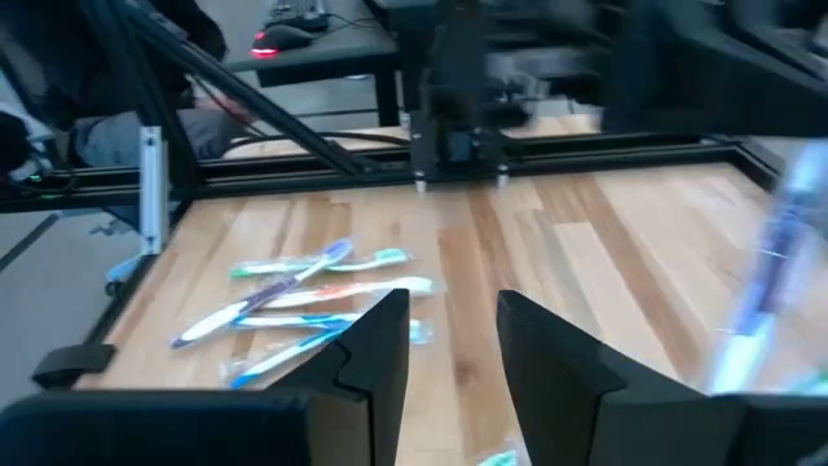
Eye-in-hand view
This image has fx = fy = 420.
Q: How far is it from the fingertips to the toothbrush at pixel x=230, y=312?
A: roughly 33.3 cm
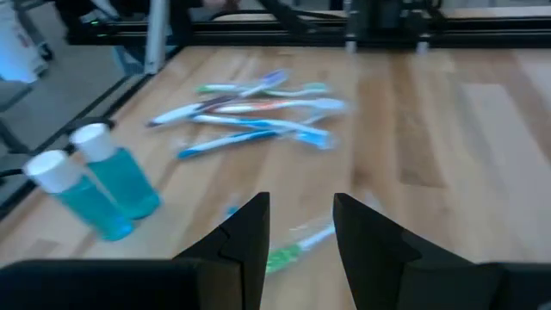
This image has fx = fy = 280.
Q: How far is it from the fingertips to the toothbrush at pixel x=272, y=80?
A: roughly 27.8 cm
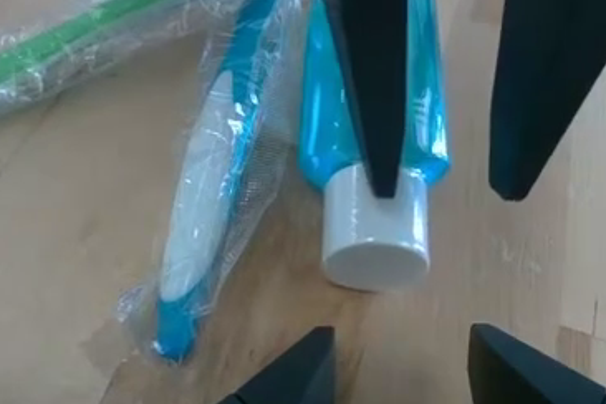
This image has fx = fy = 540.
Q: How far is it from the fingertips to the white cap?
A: roughly 2.4 cm
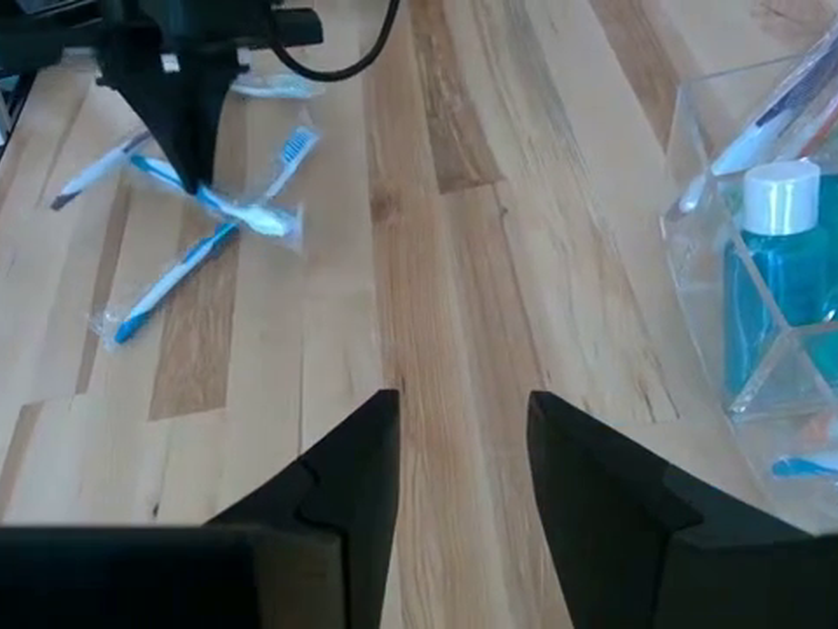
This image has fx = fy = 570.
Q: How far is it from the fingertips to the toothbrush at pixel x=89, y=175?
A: roughly 41.9 cm
